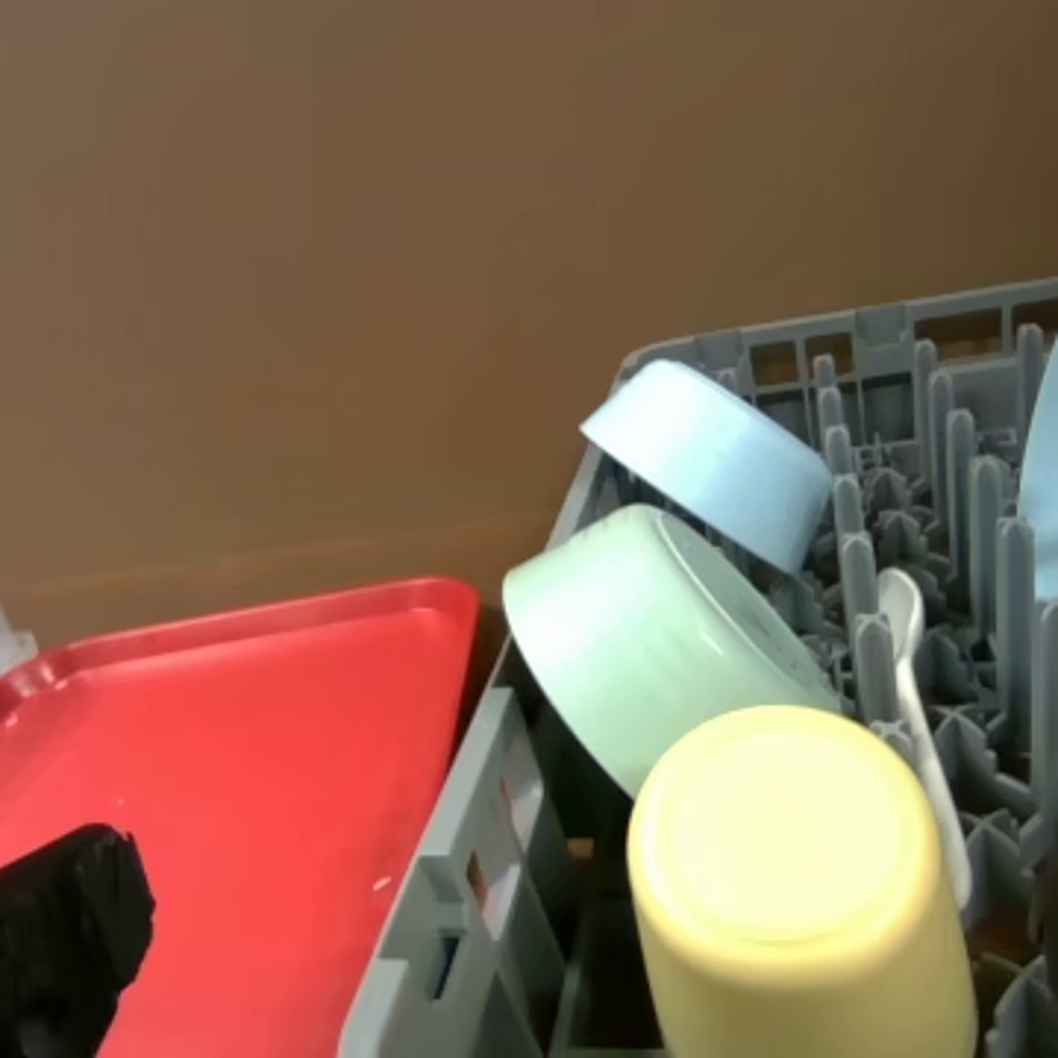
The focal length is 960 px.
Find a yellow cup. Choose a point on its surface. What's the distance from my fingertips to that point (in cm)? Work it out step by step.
Where the fingertips would meet: at (585, 876), depth: about 9.5 cm
Yellow cup: at (794, 906), depth: about 15.9 cm
Forward = object depth - fingertip depth = 15.9 - 9.5 = 6.4 cm
Right of the fingertips: about 3.5 cm
Down from the fingertips: about 2.9 cm
Total distance = sqrt(forward^2 + right^2 + down^2) = sqrt(6.4^2 + 3.5^2 + 2.9^2) = 7.8 cm
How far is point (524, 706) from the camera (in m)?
0.28
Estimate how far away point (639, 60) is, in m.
0.51
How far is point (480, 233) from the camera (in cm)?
56.6
